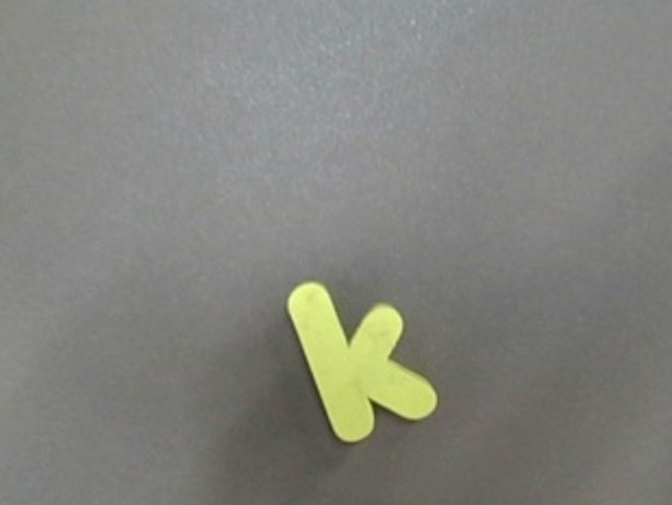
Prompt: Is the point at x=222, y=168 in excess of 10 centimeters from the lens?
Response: Yes

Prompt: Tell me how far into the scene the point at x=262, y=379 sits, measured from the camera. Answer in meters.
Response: 0.175 meters

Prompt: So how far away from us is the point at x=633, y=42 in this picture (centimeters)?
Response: 17.3 centimeters

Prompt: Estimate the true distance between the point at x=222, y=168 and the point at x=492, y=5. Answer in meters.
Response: 0.064 meters

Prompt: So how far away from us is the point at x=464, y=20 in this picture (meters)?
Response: 0.173 meters

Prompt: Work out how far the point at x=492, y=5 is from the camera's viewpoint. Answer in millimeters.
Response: 173 millimeters

